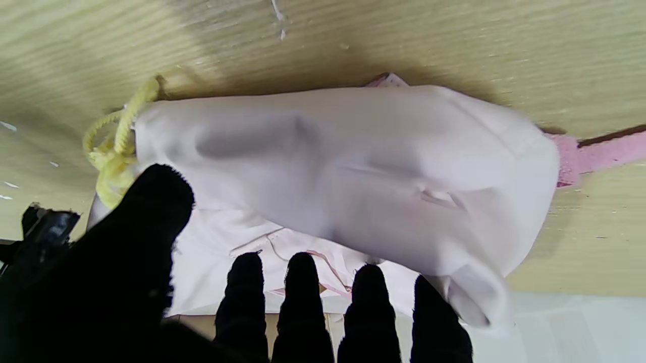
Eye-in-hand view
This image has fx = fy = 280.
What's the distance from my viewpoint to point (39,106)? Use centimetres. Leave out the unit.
19
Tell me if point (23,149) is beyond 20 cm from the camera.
yes
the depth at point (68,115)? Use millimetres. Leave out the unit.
200
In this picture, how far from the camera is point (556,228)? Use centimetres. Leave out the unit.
26
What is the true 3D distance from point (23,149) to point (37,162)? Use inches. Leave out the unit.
1
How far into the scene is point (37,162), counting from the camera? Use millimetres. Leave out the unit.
275
